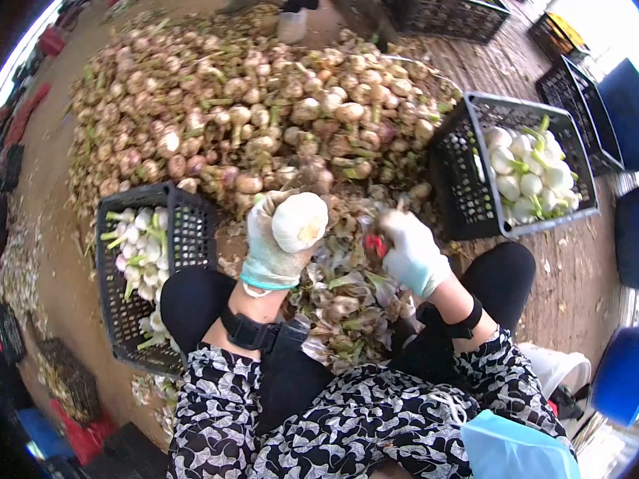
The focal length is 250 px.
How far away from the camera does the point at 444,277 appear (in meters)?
0.262

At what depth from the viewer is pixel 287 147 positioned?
626 millimetres

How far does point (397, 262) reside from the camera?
0.922 feet

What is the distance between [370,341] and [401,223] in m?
0.370

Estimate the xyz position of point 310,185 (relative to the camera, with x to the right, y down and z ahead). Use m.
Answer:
(-0.011, -0.064, 0.285)

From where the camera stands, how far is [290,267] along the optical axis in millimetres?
265

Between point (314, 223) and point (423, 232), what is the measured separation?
0.156m

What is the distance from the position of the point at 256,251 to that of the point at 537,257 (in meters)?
0.779

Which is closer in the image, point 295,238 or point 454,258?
point 295,238

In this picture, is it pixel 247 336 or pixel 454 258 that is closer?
pixel 247 336

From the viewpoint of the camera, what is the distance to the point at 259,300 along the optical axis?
0.256 m

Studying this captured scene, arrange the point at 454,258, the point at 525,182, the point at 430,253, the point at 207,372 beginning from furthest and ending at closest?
the point at 454,258 → the point at 525,182 → the point at 430,253 → the point at 207,372

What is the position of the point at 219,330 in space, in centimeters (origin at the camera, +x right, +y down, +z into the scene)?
(-11.5, 10.5, 25.2)

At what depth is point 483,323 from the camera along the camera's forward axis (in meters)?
0.252

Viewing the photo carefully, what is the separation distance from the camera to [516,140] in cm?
41.9

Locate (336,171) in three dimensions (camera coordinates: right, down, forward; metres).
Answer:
(0.046, -0.182, 0.640)

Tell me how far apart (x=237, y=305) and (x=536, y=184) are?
60.7cm

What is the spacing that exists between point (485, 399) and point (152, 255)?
73.6 cm

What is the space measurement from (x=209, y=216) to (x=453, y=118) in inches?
26.42

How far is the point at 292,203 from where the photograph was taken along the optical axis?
23.5 cm

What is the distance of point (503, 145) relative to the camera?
0.403 meters

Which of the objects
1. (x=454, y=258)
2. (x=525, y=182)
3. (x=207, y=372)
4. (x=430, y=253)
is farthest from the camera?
(x=454, y=258)
